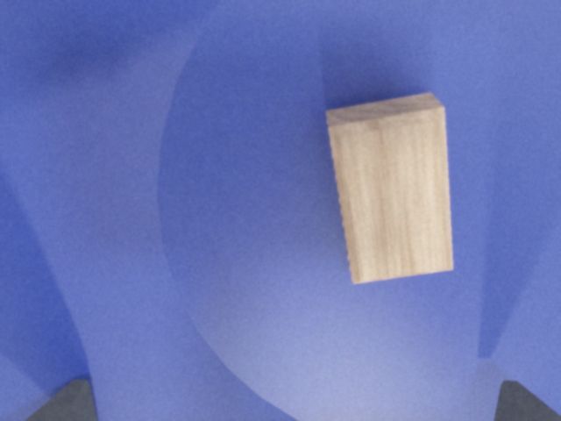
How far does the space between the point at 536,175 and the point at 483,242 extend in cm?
1.6

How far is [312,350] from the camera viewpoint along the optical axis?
0.394 feet

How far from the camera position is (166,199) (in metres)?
0.10

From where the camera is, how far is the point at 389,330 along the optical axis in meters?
0.12

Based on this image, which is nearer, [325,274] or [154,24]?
[154,24]

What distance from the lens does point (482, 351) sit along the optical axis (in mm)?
119

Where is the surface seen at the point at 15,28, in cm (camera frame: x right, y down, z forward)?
(-4.0, -2.8, 8.2)

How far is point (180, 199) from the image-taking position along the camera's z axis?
104mm

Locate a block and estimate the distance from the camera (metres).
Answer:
(393, 187), 0.089 metres

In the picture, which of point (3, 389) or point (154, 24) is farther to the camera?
point (3, 389)

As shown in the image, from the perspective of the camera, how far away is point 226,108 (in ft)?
0.32

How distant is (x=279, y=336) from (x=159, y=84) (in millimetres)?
59

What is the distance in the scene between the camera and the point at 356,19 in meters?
0.09

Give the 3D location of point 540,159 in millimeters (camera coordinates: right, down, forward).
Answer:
(48, -9, 99)

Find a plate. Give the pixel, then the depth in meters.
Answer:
(237,214), 0.105 meters

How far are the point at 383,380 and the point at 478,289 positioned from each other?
0.03 metres

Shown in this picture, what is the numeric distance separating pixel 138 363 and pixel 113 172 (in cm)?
4.4

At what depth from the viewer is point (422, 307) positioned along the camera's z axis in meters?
0.11

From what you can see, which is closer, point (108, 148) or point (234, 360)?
point (108, 148)
